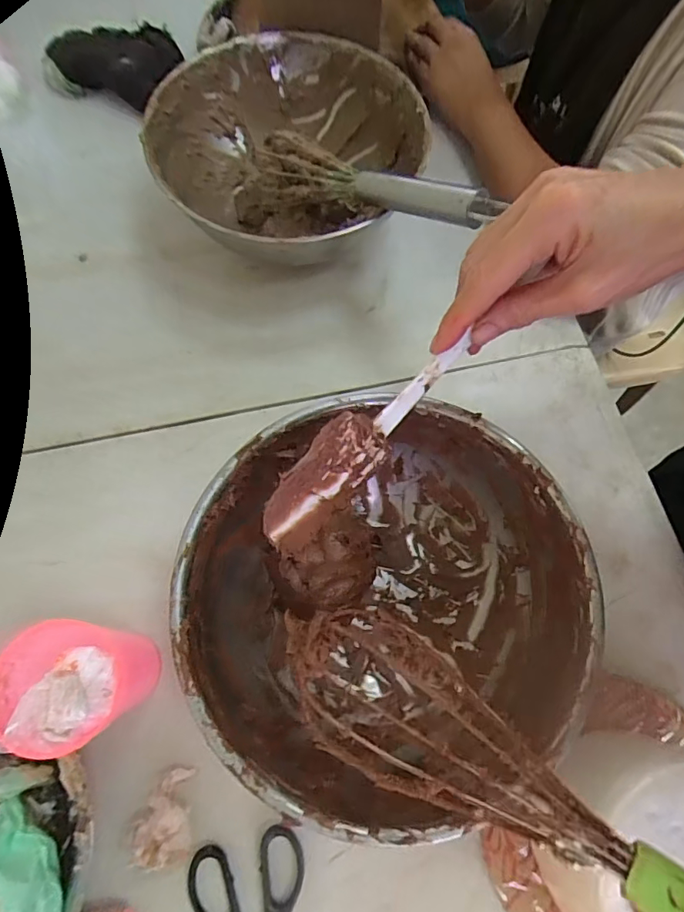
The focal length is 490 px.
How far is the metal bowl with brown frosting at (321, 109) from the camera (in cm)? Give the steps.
Edges: (140, 138), (431, 138)
Actual size: about 28.5 cm
Size in pixels = 431 - 140 = 291 px
Distance = focal length * actual size / size in pixels = 490 * 28.5 / 291 = 48.0 cm
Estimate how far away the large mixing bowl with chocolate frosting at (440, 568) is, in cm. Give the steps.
Edges: (384, 393), (384, 845)
Actual size: about 31.3 cm
Size in pixels = 845 - 393 = 452 px
Distance = focal length * actual size / size in pixels = 490 * 31.3 / 452 = 33.9 cm
